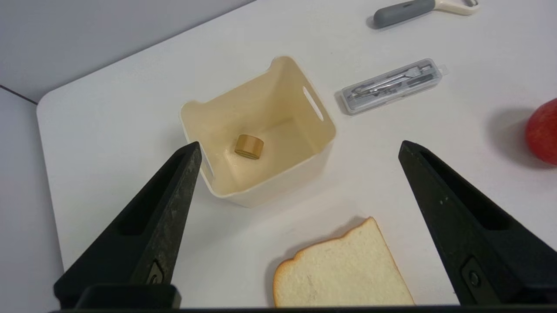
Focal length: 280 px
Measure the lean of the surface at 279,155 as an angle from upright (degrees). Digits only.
88
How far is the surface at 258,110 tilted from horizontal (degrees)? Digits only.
88
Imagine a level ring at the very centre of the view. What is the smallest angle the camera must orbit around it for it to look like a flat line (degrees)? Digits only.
71
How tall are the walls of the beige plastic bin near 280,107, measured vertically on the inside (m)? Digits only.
0.116
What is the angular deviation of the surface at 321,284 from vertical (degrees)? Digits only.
88
